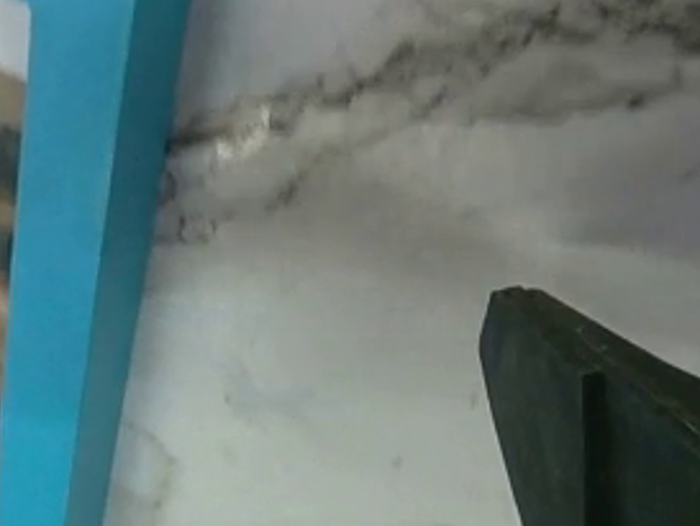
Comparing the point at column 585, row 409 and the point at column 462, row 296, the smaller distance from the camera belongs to the point at column 585, row 409.
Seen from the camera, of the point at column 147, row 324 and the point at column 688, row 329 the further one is the point at column 147, row 324.
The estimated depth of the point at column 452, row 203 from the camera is 6.9 inches.
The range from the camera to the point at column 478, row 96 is 6.4 inches.
